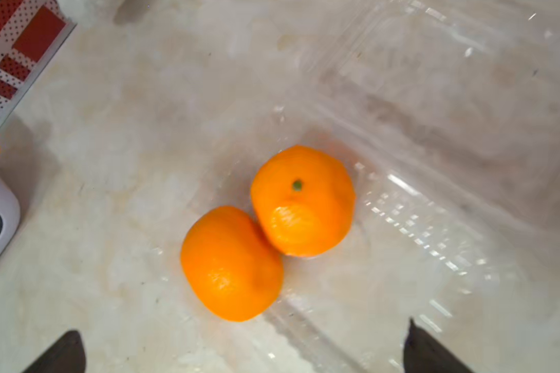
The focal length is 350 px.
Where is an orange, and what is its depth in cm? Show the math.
Location: (230, 263)
Endpoints: (194, 292), (266, 239)
Size in the image = sqrt((266 - 194)^2 + (292 - 239)^2) = 89 px
Actual size ≈ 6.1 cm
Distance from the camera = focal length * actual size / size in the image = 350 * 6.1 / 89 = 24.0 cm
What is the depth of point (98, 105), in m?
0.38
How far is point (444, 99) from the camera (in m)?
0.28
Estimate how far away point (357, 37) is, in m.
0.32
